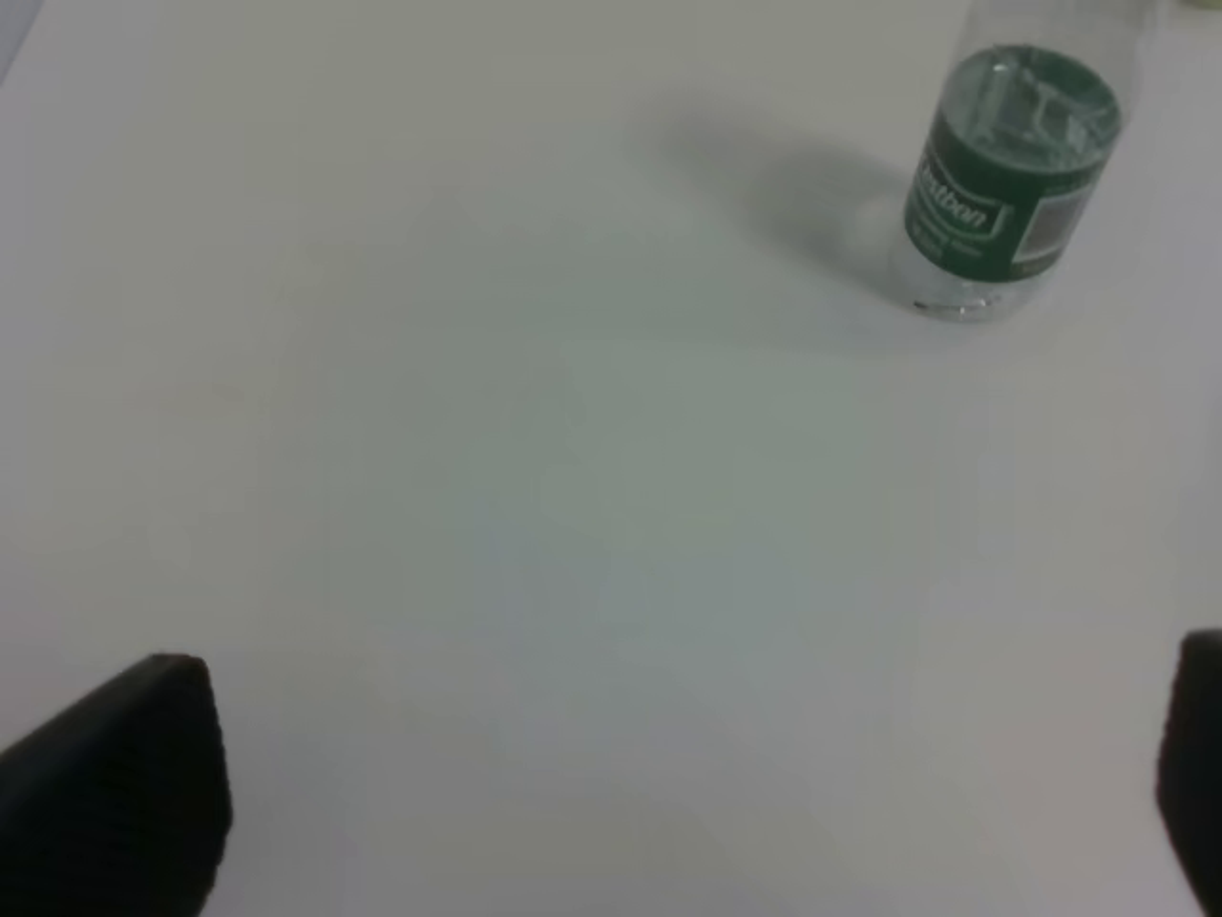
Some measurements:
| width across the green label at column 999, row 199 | 5.3 cm. |
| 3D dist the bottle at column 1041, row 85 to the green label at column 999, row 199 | 3.8 cm. |
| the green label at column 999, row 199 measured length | 8.0 cm. |
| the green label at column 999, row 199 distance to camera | 36.6 cm. |
